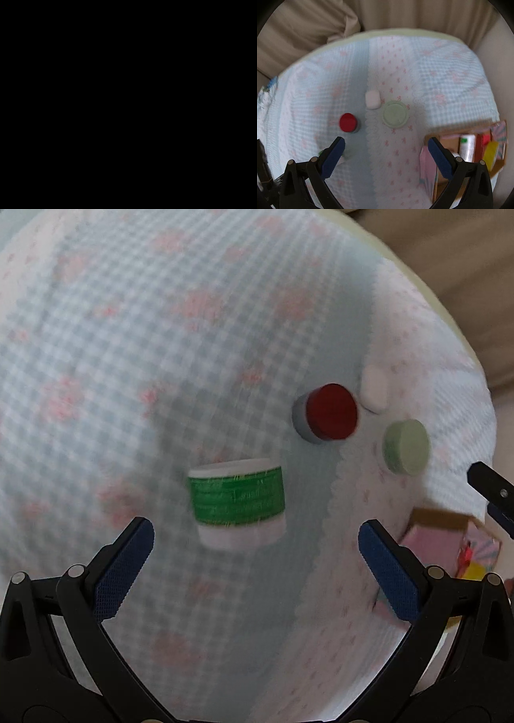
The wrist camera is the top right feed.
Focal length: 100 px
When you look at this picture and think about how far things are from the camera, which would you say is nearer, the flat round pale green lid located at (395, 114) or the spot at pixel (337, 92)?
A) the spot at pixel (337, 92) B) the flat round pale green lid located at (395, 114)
B
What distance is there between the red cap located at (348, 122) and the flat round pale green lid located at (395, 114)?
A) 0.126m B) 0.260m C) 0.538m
A
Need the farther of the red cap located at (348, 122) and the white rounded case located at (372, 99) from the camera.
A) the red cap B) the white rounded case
B
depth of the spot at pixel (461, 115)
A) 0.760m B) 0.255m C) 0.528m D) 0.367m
B
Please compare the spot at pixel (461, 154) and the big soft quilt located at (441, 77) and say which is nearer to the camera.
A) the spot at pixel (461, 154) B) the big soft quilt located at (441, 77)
A
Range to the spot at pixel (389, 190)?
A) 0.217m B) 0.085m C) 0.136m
A
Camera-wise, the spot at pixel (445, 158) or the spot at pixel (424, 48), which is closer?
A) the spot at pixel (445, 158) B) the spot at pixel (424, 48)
A
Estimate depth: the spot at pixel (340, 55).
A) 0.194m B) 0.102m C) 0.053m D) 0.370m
D
